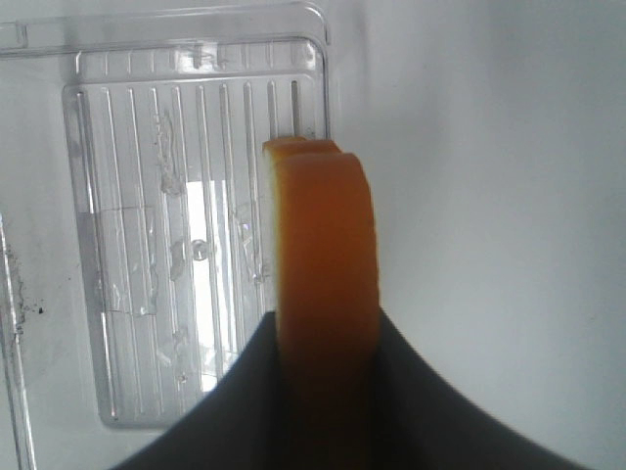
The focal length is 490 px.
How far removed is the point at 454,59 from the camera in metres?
0.211

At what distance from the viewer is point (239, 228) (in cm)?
23.0

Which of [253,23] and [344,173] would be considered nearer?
[344,173]

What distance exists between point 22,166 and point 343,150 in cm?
15.2

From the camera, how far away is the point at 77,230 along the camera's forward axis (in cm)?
23.6

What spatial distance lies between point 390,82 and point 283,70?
0.157 ft

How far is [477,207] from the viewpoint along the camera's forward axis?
8.67 inches

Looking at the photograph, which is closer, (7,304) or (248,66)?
(248,66)

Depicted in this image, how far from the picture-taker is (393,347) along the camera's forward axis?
9.6 cm

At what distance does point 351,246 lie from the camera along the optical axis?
9.2 centimetres

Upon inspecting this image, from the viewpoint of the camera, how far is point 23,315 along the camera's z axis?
0.245 metres

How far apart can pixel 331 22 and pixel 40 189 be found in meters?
0.156

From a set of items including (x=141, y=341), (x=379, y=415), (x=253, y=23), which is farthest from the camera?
(x=141, y=341)

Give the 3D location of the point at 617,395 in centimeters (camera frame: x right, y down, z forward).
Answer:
(14.1, 8.2, 22.9)

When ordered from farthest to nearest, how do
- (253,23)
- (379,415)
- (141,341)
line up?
1. (141,341)
2. (253,23)
3. (379,415)

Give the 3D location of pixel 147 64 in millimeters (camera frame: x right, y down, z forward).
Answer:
(-75, -69, 222)

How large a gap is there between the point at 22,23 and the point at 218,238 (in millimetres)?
131

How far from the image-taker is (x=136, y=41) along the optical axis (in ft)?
0.725

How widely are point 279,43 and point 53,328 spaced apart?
17.7 centimetres

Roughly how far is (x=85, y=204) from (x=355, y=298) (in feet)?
0.603

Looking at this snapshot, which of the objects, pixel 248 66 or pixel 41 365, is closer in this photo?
pixel 248 66

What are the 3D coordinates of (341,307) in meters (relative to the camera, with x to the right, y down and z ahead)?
(0.005, 0.017, 0.092)

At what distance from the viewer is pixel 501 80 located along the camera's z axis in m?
0.211
